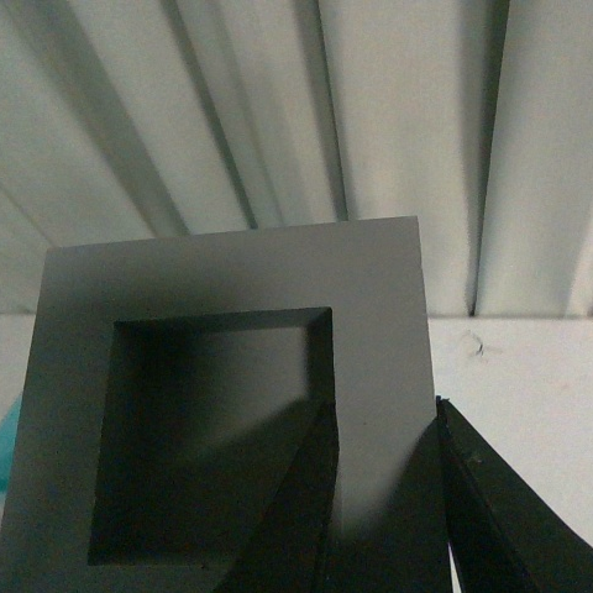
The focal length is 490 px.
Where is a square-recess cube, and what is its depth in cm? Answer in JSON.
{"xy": [177, 439], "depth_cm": 11.3}
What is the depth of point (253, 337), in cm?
11.8
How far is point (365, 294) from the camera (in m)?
0.103
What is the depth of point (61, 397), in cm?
10.4
